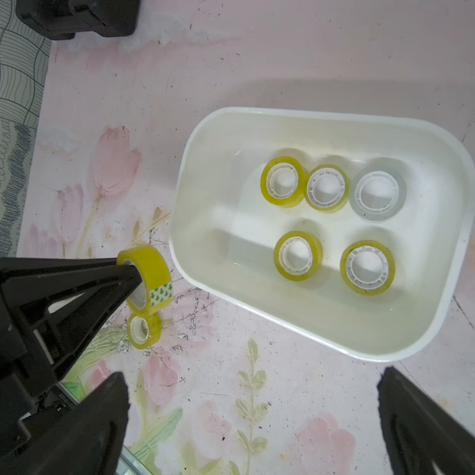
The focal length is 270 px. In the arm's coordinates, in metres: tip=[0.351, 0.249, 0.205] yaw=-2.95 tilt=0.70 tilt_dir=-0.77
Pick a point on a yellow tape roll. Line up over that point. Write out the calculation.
Yellow tape roll: pixel (369, 268)
Spot straight below the gripper: (332, 305)
Gap right in the picture ~ 0.033 m
Gap up in the picture ~ 0.035 m
Picture right, in the arm's axes = (cos(yaw), sin(yaw)) = (cos(-2.95), sin(-2.95)) = (-0.982, -0.190)
Picture up, in the arm's axes = (-sin(yaw), cos(yaw)) = (0.190, -0.982)
Move = gap right * picture right + gap up * picture up = 0.033 * (-0.982, -0.190) + 0.035 * (0.190, -0.982) = (-0.026, -0.041) m
New position = tip + move = (0.351, 0.249) + (-0.026, -0.041) = (0.325, 0.208) m
Distance to move = sqrt((-0.026)**2 + (-0.041)**2) = 0.049 m
Lined up already (within 0.02 m)? 0.049 >= 0.02, so no
